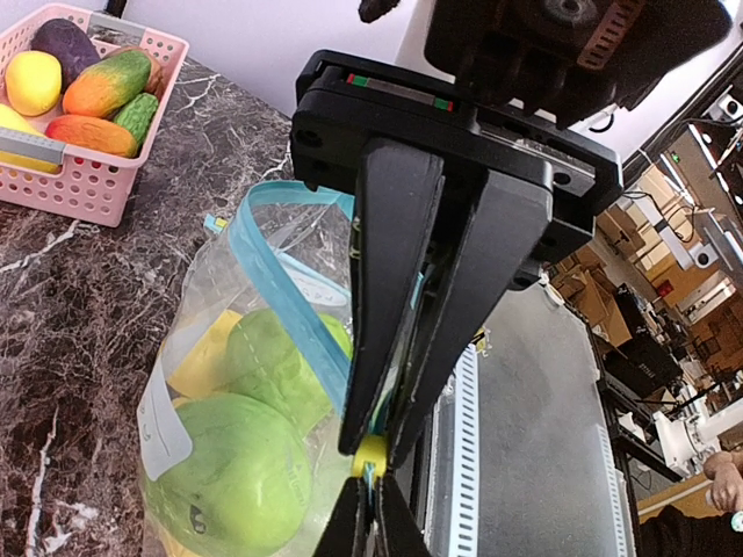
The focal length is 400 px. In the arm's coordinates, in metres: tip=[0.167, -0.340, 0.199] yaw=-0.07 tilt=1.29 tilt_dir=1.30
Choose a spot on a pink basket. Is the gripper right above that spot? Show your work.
Pink basket: pixel (91, 188)
Spot straight below the gripper: (272, 526)
Offset right in the image ~ -0.168 m
Offset up in the image ~ 0.209 m
Image right, in the arm's axes = (cos(yaw), sin(yaw)) = (cos(-0.07), sin(-0.07)) = (0.998, -0.070)
Image up, in the arm's axes = (-sin(yaw), cos(yaw)) = (0.070, 0.998)
Move = offset right * image right + offset up * image up = -0.168 * (0.998, -0.070) + 0.209 * (0.070, 0.998) = (-0.153, 0.220) m
Target = tip + move = (0.167, -0.340) + (-0.153, 0.220) = (0.014, -0.120) m
Distance to move = sqrt((-0.153)**2 + 0.220**2) = 0.268 m
Lined up (within 0.02 m)? 0.268 >= 0.02, so no
